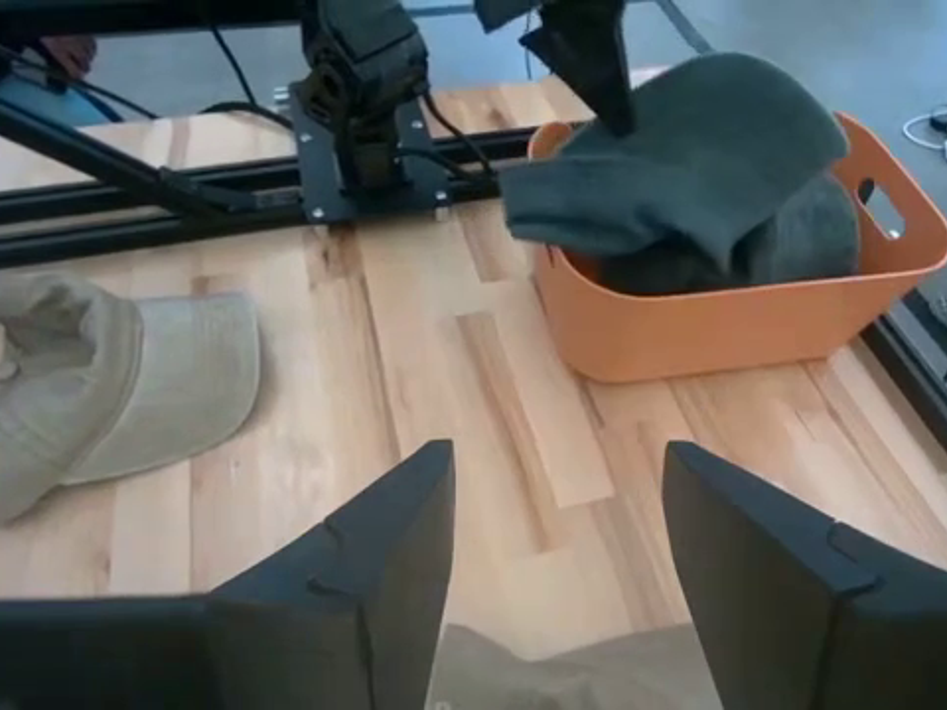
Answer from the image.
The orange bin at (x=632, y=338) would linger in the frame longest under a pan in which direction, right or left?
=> right
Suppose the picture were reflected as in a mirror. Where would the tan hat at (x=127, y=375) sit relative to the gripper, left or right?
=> right
